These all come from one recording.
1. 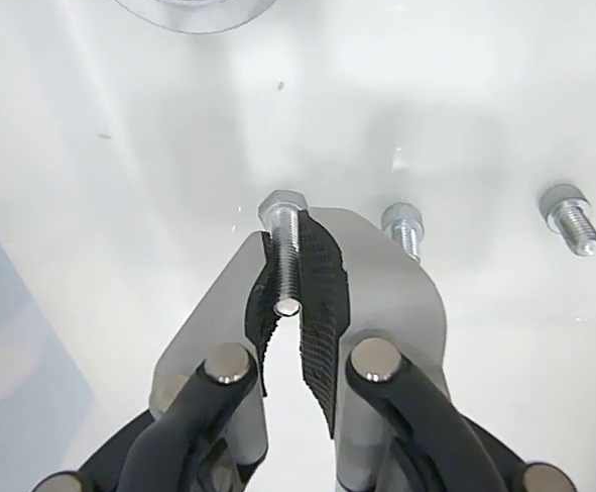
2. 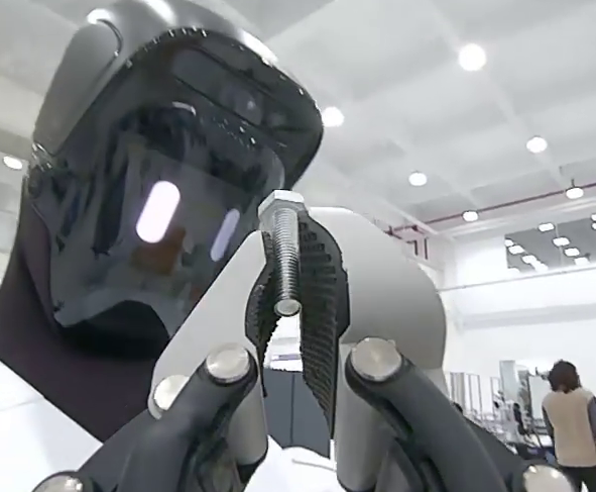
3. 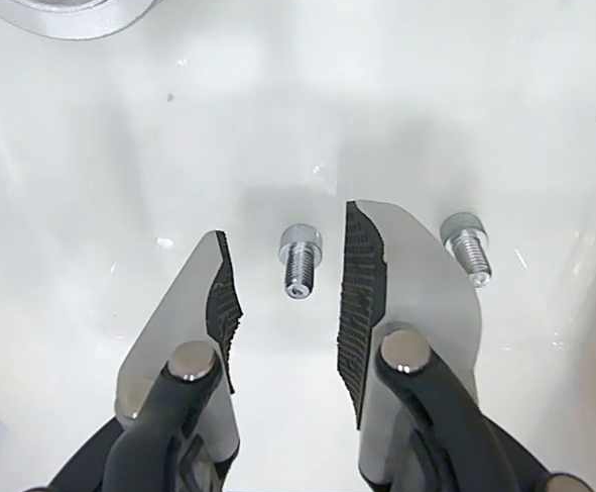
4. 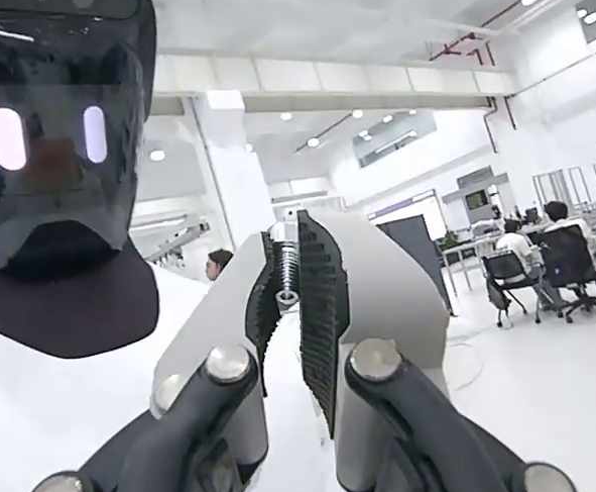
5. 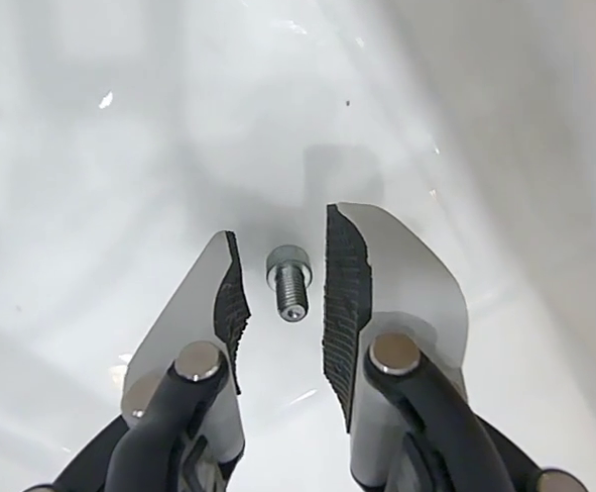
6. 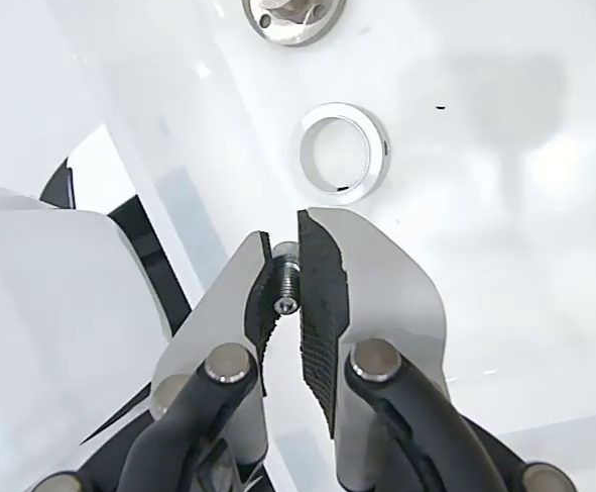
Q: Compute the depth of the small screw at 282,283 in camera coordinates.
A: 12.5 cm
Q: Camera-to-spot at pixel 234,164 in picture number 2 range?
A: 30.7 cm
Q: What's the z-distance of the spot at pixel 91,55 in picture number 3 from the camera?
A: 11.7 cm
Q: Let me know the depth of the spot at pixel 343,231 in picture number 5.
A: 11.3 cm
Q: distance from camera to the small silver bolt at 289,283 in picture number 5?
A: 12.9 cm
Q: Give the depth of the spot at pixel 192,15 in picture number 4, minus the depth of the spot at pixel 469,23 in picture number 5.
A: 468.5 cm
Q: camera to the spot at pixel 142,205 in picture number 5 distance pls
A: 12.7 cm
